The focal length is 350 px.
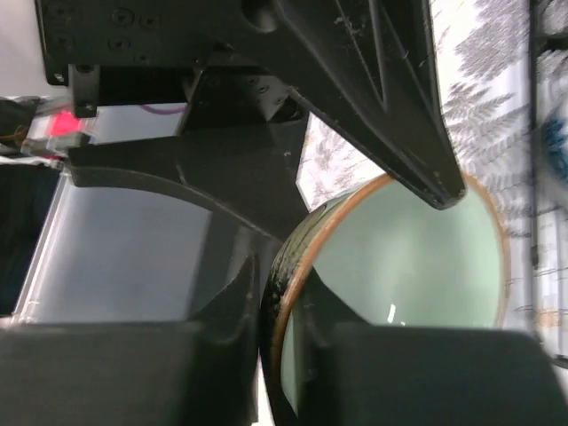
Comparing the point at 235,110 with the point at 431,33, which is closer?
the point at 431,33

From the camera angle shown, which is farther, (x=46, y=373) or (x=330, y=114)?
(x=330, y=114)

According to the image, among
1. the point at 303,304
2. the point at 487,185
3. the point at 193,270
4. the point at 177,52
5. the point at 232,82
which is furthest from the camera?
the point at 193,270

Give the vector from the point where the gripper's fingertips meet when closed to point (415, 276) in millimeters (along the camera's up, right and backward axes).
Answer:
(-9, 64, -17)

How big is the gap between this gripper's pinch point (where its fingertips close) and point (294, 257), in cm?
4.2

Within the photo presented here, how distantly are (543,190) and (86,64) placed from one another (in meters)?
0.301

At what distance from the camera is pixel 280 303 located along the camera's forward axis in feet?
0.329

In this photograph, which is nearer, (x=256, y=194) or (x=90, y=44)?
(x=90, y=44)

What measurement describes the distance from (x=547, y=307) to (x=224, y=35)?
0.902 feet

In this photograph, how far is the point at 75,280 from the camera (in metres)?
0.510

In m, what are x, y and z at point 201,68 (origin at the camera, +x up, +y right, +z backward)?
(0.056, -0.032, -0.132)

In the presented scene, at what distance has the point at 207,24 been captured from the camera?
82 millimetres

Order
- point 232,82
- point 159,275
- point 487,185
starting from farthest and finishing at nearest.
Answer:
point 159,275 → point 487,185 → point 232,82

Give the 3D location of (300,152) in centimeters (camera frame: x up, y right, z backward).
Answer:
(7.4, 1.8, -39.8)

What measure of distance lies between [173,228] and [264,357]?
0.412 metres

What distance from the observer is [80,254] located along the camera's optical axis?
1.694 feet

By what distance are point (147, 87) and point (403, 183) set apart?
0.380ft

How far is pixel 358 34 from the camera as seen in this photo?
0.097 meters

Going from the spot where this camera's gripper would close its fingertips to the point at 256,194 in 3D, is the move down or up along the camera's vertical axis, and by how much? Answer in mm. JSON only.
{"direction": "up", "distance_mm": 30}

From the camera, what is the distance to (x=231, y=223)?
0.423 m

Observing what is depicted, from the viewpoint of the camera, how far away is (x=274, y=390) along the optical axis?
0.333 ft

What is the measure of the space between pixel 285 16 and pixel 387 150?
0.044 metres

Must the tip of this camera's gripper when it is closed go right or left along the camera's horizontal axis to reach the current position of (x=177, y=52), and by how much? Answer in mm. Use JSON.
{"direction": "left", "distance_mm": 35}

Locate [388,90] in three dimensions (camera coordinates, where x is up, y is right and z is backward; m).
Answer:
(0.037, 0.030, -0.101)

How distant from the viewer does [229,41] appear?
85mm

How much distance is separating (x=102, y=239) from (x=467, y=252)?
50.4 cm

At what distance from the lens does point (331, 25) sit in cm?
9.0
